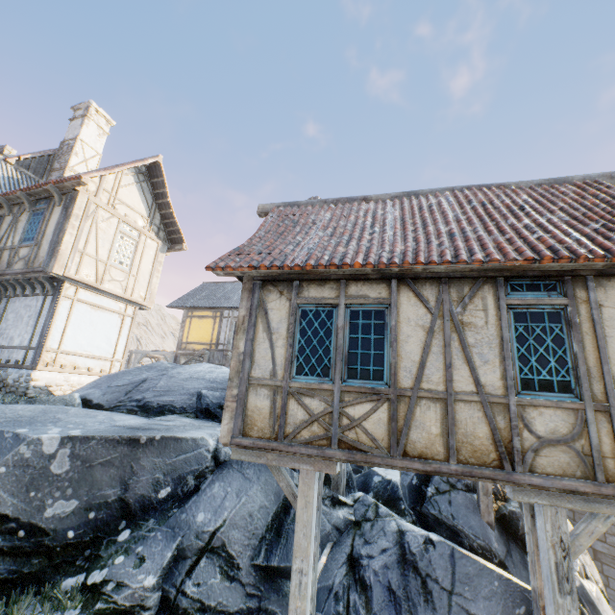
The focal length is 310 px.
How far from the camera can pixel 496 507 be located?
721 centimetres

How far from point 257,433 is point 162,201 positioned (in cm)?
1214

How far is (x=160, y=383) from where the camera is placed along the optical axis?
7.93 metres

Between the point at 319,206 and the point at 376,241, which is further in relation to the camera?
the point at 319,206

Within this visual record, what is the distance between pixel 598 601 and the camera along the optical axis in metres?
6.50

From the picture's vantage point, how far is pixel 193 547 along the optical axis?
5.06 metres

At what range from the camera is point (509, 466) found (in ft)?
13.3

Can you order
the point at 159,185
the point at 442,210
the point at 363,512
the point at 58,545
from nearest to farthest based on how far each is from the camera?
the point at 58,545, the point at 442,210, the point at 363,512, the point at 159,185

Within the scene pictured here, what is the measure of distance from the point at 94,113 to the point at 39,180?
4.58 metres

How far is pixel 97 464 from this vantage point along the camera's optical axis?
16.4ft

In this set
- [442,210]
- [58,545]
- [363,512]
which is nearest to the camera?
[58,545]

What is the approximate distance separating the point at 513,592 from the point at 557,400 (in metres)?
3.15

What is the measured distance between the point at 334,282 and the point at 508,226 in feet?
10.8

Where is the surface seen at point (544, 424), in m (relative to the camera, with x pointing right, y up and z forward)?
(3.17, -1.56, 4.12)

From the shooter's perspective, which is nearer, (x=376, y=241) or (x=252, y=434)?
(x=252, y=434)

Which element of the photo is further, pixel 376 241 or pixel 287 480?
pixel 376 241

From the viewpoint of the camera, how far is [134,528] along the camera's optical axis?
511 centimetres

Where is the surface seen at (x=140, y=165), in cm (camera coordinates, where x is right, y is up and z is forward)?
(-671, 570, 1238)

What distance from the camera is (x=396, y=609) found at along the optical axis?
5254mm

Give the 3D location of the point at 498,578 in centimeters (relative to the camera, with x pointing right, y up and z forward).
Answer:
(302, -430, 488)

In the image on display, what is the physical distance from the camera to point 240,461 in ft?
20.5

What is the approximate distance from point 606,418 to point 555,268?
2.08m

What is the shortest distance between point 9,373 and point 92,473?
7.20 metres
